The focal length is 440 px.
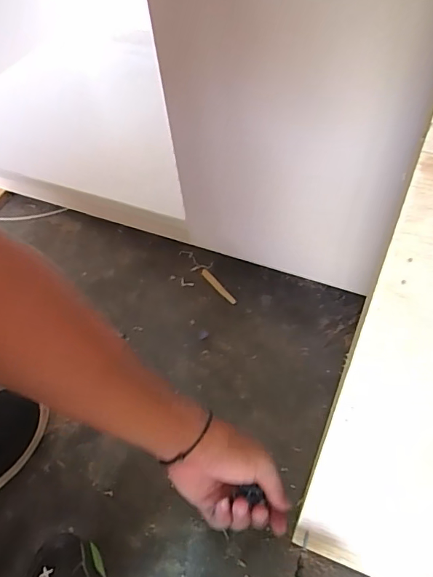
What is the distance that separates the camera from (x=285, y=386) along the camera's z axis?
0.527 meters

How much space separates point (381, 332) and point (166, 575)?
350 mm

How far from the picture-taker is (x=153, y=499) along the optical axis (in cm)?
46.1

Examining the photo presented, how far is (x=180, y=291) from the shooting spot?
2.071 feet

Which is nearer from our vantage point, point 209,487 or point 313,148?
point 209,487

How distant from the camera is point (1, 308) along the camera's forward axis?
0.267 metres

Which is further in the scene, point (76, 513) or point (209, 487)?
point (76, 513)

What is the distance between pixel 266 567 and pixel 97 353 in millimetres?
282

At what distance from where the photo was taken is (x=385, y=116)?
0.392 metres

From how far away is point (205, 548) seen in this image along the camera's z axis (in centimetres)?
43.2

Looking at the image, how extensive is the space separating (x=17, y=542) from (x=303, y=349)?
379mm

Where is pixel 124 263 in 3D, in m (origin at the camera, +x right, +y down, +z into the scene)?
(-0.143, -0.038, 0.682)

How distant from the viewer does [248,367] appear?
0.550m

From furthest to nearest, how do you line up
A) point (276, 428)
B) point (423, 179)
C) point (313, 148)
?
1. point (276, 428)
2. point (313, 148)
3. point (423, 179)

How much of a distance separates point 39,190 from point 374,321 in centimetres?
62.4

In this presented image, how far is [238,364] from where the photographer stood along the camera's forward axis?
553mm

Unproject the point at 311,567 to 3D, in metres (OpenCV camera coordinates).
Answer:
(0.090, 0.264, 0.415)

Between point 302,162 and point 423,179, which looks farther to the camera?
point 302,162

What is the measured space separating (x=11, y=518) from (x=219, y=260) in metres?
0.405

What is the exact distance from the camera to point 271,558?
0.421 meters

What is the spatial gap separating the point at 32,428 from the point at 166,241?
321mm

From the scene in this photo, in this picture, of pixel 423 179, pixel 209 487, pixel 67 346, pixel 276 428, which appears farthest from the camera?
pixel 276 428

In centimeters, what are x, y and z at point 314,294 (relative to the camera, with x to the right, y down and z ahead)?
(13.7, 0.8, 60.9)
